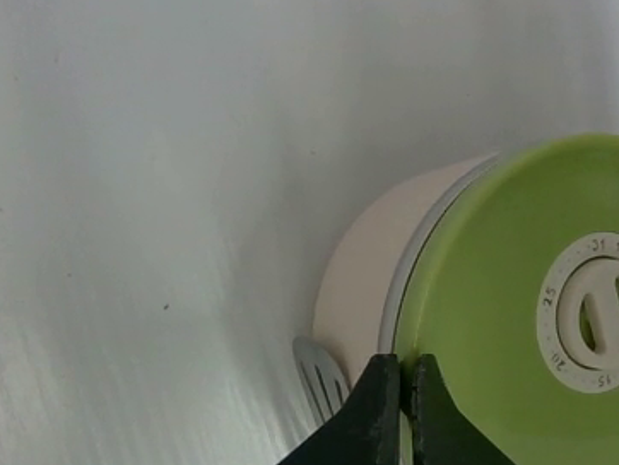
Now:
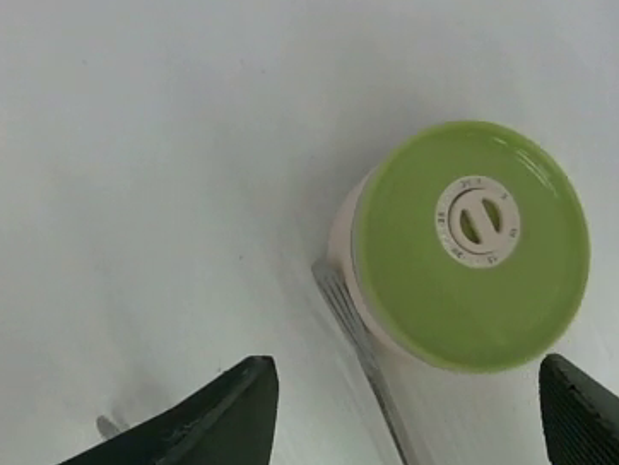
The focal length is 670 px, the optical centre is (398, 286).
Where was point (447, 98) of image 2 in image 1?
[533, 78]
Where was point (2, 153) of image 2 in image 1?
out of view
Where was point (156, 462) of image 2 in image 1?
on the gripper
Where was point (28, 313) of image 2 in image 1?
out of view
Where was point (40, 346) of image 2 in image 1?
out of view
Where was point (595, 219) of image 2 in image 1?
out of view
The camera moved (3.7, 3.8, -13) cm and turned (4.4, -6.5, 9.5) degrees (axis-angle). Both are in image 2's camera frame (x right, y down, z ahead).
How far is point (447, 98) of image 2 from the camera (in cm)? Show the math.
Match in image 1: (533, 78)
Lens distortion: small
Without the rotation = (533, 78) rotated by (-4.4, 6.5, -9.5) degrees = (577, 103)
Disparity in x = 577 − 447 = 130 px
Pixels from centre = 577 − 398 = 179 px
Depth = (focal length × move right − pixels from centre × move ahead) ÷ disparity = (670 × 3.7 − 179 × (-13)) ÷ 130 = (2479 − (-2327)) ÷ 130 = 4806 ÷ 130 = 37.0 cm
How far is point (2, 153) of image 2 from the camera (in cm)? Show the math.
Match in image 1: out of view, so can't triangulate
Estimated depth ≈ 29.4 cm
